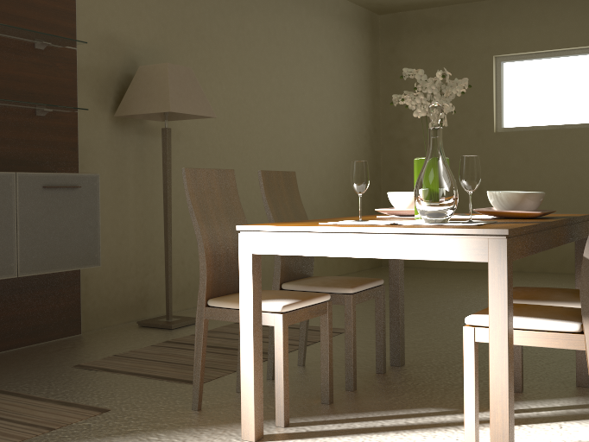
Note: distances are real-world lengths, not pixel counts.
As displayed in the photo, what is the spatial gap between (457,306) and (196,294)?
6.72 ft

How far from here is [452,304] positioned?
239 inches

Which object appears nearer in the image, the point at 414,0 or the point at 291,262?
the point at 291,262

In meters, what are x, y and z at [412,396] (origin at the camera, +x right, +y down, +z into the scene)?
(0.52, 0.77, 3.39)

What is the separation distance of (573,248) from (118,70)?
512 centimetres

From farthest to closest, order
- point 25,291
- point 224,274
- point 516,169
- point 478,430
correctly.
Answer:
point 516,169 > point 25,291 > point 224,274 > point 478,430

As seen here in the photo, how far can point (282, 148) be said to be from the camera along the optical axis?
7.19m

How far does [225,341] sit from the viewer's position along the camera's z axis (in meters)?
4.70

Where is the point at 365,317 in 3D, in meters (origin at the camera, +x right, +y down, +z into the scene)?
(0.51, 0.69, 5.52)

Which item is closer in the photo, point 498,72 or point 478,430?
point 478,430

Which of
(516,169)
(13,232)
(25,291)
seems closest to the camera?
(13,232)

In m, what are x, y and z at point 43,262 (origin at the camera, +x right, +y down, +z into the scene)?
(-1.40, 0.23, 4.32)

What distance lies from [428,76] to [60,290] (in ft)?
17.5

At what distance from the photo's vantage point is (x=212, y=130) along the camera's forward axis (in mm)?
6265

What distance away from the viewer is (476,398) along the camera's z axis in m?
2.64

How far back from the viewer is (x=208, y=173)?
11.0ft

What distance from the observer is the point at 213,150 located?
628 cm

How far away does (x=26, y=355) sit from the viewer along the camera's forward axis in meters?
4.41

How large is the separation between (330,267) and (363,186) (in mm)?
5144

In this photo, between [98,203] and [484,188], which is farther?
[484,188]

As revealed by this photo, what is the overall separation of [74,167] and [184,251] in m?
1.30

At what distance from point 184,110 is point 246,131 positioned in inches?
64.0

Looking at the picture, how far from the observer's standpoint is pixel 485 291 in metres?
6.80
